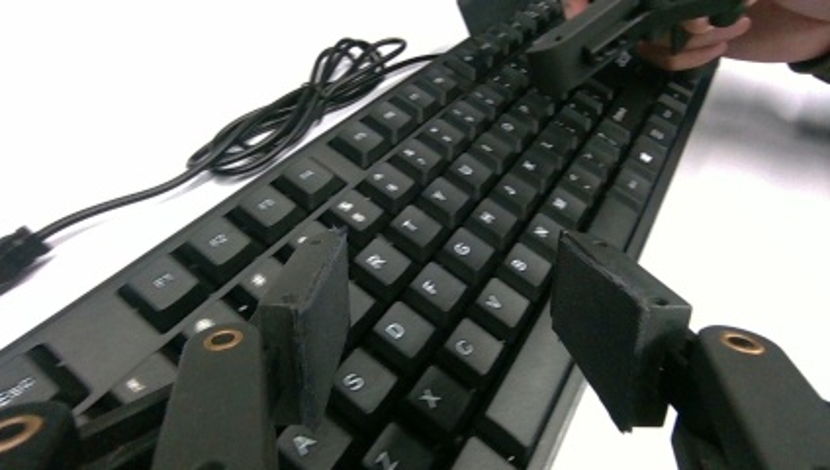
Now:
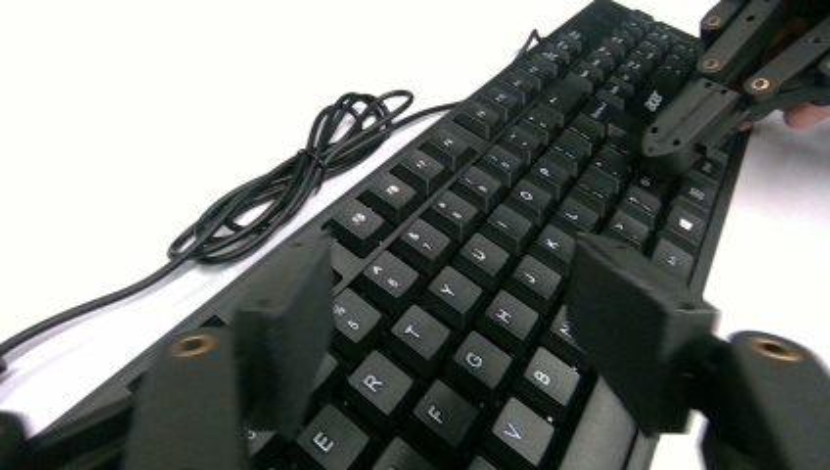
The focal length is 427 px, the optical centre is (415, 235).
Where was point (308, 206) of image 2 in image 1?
[310, 134]
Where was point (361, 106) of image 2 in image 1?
[357, 51]
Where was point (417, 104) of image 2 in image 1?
[409, 51]
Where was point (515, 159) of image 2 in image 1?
[498, 97]
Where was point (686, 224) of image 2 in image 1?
[646, 157]
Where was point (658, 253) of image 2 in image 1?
[620, 179]
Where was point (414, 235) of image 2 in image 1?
[407, 152]
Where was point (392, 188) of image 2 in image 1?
[388, 114]
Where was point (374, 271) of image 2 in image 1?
[373, 176]
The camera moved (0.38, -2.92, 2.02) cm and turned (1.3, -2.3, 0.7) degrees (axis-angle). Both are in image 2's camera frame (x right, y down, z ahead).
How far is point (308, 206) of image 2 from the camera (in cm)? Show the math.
In image 1: (310, 134)
Lens distortion: small
Corrected for the turn = (310, 134) rotated by (-1.3, 2.3, -0.7) degrees = (327, 146)
Parallax in y = 146 - 206 = -60 px
Pixels from centre = 146 - 235 = -89 px
Depth = (focal length * move down - pixels from centre * move ahead) / parallax = (427 * (-2.92) - (-89) * 2.02) / (-60) = (-1246.84 - (-179.78)) / (-60) = -1067.06 / (-60) = 17.8 cm
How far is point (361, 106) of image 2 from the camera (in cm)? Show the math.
In image 1: (357, 51)
Lens distortion: small
Corrected for the turn = (357, 51) rotated by (-1.3, 2.3, -0.7) degrees = (373, 64)
Parallax in y = 64 - 106 = -42 px
Pixels from centre = 64 - 235 = -171 px
Depth = (focal length * move down - pixels from centre * move ahead) / parallax = (427 * (-2.92) - (-171) * 2.02) / (-42) = (-1246.84 - (-345.42)) / (-42) = -901.42 / (-42) = 21.5 cm
